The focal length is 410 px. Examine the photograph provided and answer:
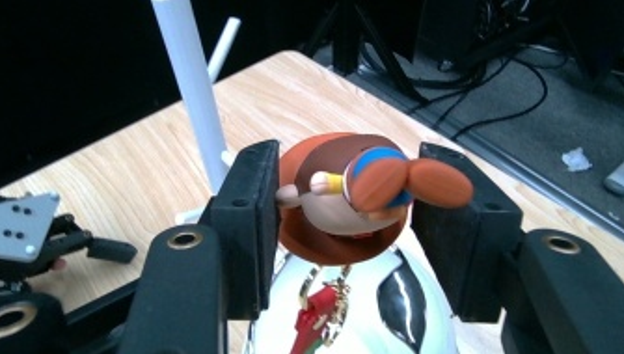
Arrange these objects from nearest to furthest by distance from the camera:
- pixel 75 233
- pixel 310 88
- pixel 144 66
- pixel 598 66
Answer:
1. pixel 75 233
2. pixel 310 88
3. pixel 144 66
4. pixel 598 66

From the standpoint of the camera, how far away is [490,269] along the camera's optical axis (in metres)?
0.077

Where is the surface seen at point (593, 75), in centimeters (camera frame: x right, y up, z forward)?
(93.6, 33.8, 131.8)

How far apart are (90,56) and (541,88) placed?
5.034 feet

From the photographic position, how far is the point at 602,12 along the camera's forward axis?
1.275 m

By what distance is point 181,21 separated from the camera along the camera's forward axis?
216 millimetres

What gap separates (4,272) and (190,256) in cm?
30.5

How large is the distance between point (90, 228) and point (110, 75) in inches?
30.94

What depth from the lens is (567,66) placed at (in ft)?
5.314

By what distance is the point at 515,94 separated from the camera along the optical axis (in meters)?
1.518

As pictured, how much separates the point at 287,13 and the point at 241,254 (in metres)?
1.467

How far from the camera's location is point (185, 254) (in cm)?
6.6

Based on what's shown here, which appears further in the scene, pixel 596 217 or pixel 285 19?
pixel 285 19

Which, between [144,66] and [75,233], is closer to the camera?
[75,233]

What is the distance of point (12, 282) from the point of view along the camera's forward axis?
11.70 inches

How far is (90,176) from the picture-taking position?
1.574 ft

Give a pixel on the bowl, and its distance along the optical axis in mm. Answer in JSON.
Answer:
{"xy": [406, 321], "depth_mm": 223}

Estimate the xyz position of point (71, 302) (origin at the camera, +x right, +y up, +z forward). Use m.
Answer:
(-0.219, -0.115, 0.374)
